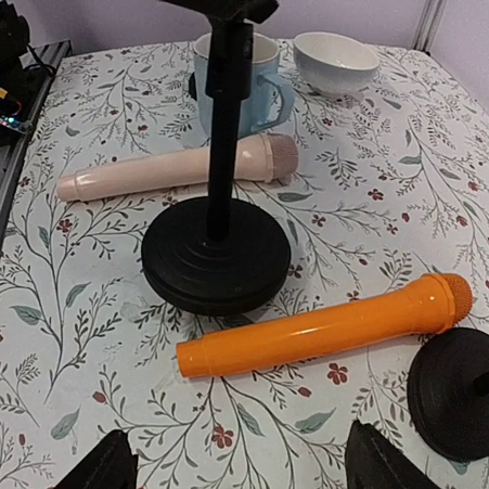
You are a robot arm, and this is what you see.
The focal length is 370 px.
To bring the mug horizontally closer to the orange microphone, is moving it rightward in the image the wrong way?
no
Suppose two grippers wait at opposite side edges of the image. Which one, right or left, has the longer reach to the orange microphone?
left
